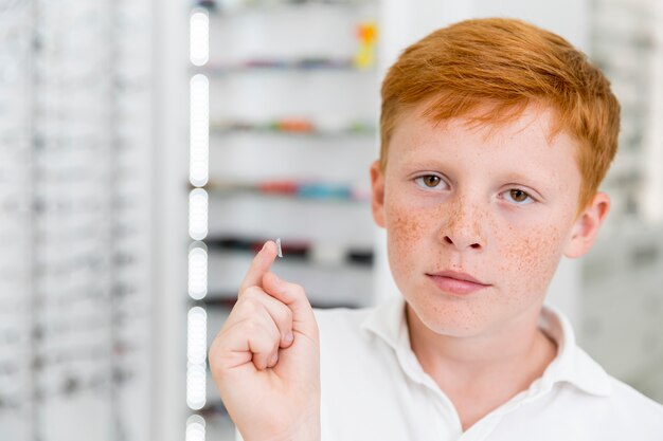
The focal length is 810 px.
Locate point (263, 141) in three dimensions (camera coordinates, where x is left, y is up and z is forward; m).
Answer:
(0.29, 0.33, 3.39)

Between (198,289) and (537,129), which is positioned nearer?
(537,129)

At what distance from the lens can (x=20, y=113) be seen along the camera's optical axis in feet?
8.87

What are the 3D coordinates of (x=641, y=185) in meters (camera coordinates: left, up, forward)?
(-0.93, 0.11, 2.45)

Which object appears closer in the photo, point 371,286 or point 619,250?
point 619,250

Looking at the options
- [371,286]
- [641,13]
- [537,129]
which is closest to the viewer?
[537,129]

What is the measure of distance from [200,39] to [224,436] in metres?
1.64

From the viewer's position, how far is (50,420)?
114 inches

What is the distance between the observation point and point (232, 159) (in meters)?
3.45

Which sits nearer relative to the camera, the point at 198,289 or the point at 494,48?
the point at 494,48

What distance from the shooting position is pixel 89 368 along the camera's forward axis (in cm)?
305

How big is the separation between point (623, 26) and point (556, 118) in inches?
61.8

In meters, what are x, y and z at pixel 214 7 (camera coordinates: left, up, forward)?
(0.47, 0.86, 3.28)

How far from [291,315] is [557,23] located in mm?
1776

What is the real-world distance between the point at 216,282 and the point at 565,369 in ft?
8.02

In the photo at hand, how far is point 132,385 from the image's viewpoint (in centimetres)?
326

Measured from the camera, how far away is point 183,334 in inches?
132

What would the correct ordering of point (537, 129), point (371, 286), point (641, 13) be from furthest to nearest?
point (371, 286)
point (641, 13)
point (537, 129)

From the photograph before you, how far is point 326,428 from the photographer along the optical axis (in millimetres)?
1193

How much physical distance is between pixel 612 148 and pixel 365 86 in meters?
1.98

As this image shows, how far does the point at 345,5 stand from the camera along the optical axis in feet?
10.3

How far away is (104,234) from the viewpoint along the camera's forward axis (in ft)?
10.1

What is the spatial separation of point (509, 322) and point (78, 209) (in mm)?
2157
